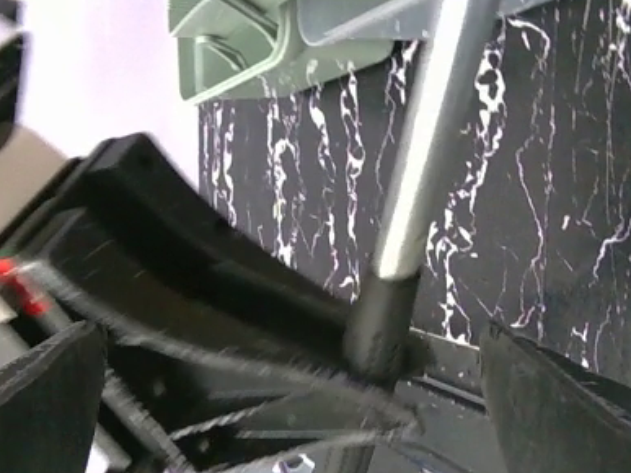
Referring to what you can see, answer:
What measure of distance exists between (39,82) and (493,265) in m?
0.650

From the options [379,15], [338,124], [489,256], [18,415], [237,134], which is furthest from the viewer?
[237,134]

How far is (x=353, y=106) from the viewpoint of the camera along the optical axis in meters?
0.557

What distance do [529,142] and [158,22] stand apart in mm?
648

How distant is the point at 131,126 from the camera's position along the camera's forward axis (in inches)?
34.55

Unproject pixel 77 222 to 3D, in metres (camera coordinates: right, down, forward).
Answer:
(-0.064, -0.004, 0.170)

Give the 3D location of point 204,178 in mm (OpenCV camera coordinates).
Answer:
(-151, -78, 868)

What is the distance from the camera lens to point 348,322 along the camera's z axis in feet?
0.620

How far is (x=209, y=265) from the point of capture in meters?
0.199

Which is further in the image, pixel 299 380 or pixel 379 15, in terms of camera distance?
pixel 379 15

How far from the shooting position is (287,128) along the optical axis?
2.161 ft

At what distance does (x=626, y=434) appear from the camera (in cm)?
8.2

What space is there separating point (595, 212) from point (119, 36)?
705 mm

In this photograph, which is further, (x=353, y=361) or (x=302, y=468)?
(x=302, y=468)

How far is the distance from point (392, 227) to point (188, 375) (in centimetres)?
8.6

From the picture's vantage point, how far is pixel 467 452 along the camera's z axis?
1.468ft

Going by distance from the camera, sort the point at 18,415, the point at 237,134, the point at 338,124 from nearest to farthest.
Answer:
the point at 18,415
the point at 338,124
the point at 237,134

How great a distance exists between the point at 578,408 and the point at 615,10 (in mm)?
310

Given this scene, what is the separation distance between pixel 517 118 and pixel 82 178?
0.296m

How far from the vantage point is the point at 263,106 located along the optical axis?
706 mm

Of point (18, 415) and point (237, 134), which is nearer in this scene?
point (18, 415)

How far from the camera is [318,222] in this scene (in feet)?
2.013

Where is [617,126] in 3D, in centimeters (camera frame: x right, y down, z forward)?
(16.1, -5.9, 34.4)
